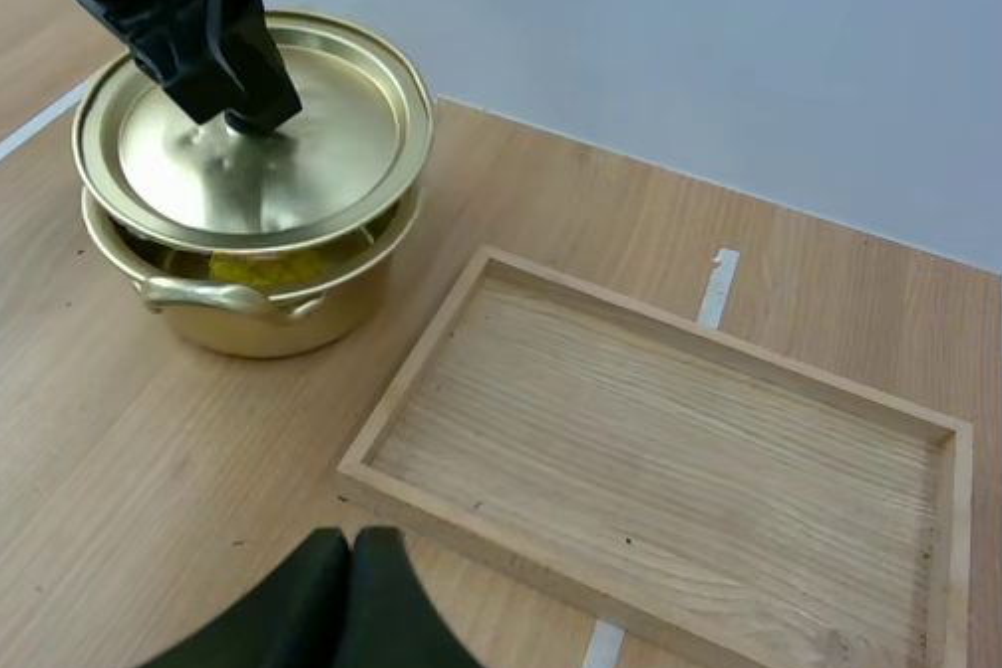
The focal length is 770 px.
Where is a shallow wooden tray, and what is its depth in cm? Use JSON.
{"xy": [752, 509], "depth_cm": 34.9}
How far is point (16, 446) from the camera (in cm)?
35.8
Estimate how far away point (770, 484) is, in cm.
35.7
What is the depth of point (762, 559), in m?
0.334
